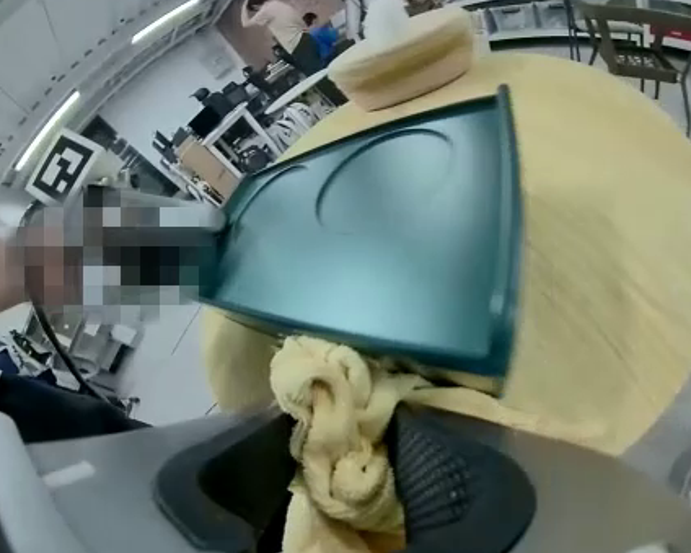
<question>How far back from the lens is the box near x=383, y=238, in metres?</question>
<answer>0.111</answer>
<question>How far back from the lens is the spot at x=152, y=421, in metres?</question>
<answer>1.569</answer>
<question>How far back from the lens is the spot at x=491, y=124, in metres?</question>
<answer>0.104</answer>
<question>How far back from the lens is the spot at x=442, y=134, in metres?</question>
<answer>0.121</answer>
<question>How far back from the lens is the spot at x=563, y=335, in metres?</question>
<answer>0.103</answer>
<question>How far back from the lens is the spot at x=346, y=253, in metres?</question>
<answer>0.120</answer>
